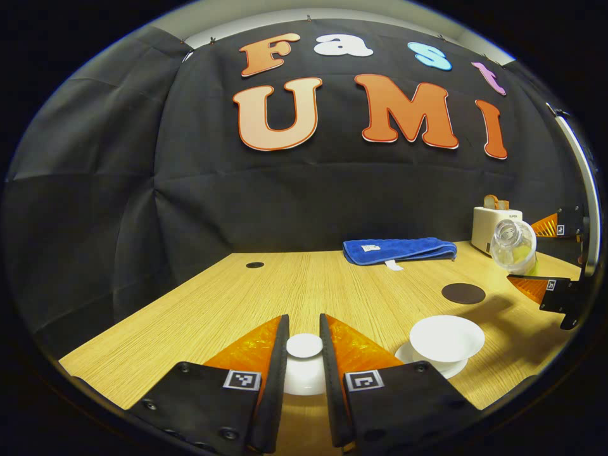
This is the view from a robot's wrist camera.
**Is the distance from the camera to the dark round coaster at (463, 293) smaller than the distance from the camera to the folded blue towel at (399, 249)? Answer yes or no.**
Yes

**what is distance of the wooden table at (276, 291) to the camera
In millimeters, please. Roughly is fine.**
Roughly 430 millimetres

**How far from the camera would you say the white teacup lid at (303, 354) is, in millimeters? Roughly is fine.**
Roughly 91 millimetres

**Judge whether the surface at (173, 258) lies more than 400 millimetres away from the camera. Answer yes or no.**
Yes

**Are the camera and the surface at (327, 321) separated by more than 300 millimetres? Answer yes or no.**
No

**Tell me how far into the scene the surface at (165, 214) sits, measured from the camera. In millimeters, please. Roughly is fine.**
Roughly 612 millimetres

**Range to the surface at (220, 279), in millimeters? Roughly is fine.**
Roughly 499 millimetres

